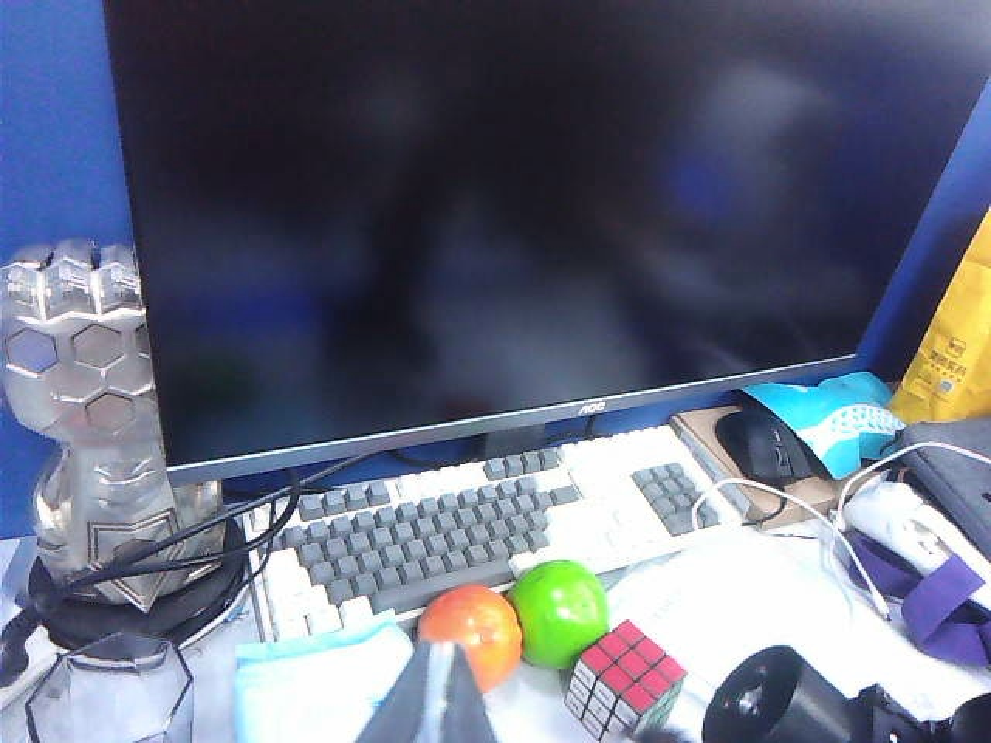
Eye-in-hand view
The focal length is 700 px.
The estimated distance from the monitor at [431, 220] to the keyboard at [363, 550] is 12 inches.
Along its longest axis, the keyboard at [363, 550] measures 16 inches.
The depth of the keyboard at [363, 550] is 22 inches.
